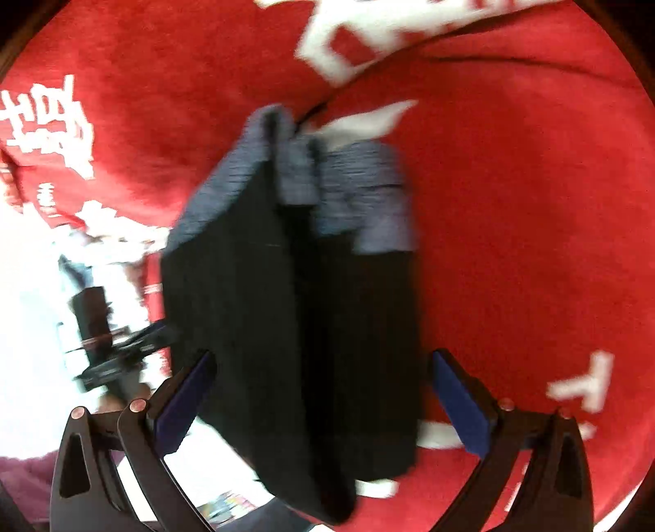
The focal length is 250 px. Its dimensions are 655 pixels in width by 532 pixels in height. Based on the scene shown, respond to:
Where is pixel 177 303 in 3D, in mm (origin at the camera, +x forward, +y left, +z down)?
(249, 162, 28)

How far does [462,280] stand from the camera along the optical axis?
0.11 m

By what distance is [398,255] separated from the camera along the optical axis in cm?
12.7

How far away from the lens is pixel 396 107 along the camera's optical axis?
126 millimetres

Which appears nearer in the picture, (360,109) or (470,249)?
(470,249)

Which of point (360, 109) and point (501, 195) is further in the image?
point (360, 109)

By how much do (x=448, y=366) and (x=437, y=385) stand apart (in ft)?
0.05

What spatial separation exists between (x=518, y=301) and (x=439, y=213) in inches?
2.40

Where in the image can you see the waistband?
[344,180]

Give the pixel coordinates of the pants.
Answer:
(242, 327)

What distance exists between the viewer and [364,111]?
0.14 metres

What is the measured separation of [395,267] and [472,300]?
0.04m

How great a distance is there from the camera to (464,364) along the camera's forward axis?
0.365ft

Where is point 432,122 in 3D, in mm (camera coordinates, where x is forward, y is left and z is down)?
(114, -63, -90)

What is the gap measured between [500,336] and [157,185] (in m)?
0.38

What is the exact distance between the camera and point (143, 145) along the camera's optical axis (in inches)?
6.94

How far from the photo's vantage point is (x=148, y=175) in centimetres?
23.1

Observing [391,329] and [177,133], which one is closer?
[391,329]

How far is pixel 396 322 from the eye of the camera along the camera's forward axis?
0.12 meters
